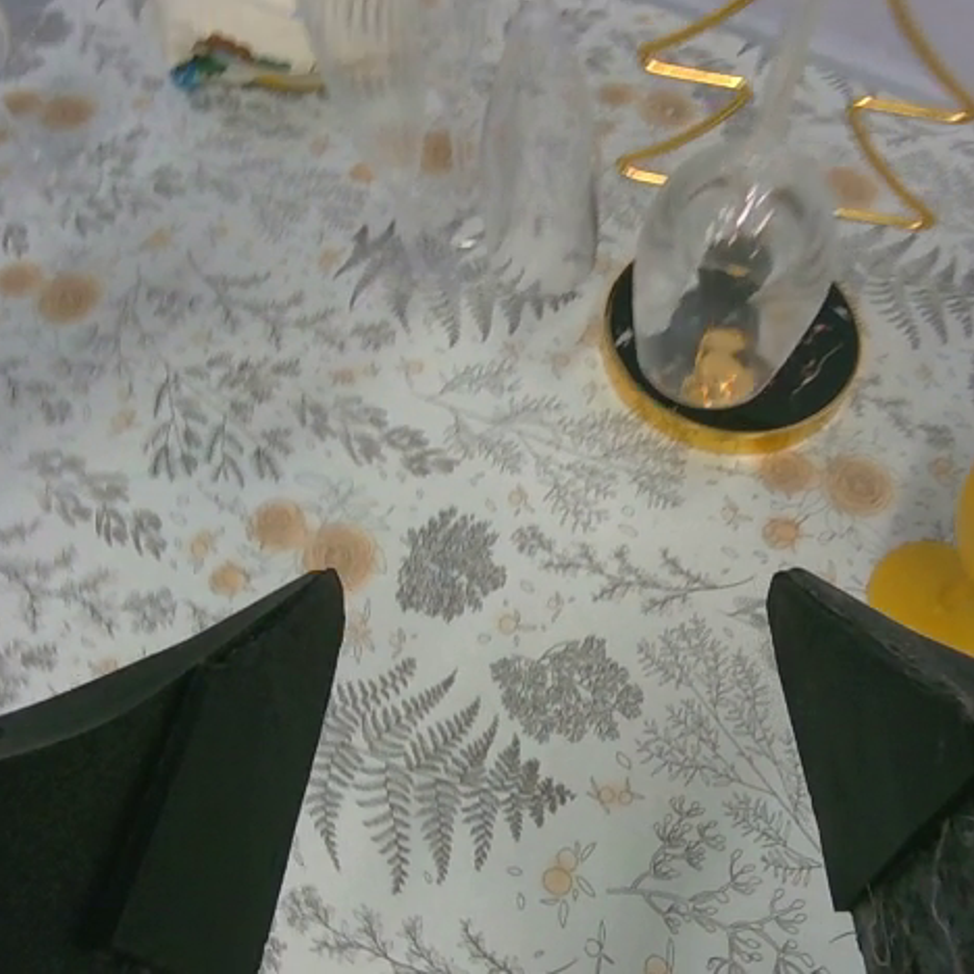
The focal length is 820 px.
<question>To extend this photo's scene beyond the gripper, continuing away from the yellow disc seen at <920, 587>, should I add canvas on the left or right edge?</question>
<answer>left</answer>
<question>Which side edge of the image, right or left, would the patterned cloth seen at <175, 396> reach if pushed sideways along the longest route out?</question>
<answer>right</answer>
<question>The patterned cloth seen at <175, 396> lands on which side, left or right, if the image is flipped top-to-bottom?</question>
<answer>left</answer>
